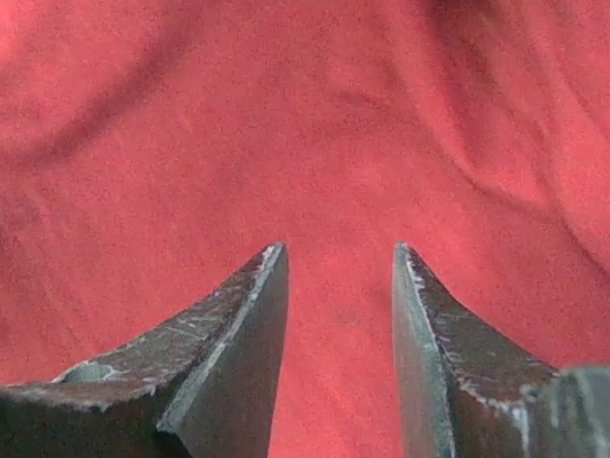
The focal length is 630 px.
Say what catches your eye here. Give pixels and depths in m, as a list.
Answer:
- maroon shirt (316, 92): 0.247 m

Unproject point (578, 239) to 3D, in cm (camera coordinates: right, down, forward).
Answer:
(9.4, 0.4, 21.0)

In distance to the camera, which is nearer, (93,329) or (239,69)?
(239,69)

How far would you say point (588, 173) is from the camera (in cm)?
20.7

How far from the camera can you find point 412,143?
9.14 inches

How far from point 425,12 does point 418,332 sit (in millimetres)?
165

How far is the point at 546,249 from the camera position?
215 millimetres

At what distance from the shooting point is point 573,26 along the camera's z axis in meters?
0.20

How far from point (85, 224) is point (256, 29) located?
120 millimetres

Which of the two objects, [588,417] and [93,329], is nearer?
[588,417]

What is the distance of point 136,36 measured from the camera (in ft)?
0.92

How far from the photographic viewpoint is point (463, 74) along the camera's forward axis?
0.729ft

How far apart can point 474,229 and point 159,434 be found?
0.18m

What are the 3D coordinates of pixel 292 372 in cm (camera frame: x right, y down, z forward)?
(-0.5, 5.7, 26.1)

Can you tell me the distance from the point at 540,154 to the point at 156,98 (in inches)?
6.43

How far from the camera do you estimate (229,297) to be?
0.11 m

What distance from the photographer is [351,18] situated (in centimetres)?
23.8

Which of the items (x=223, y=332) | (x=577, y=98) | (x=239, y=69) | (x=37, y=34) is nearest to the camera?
(x=223, y=332)
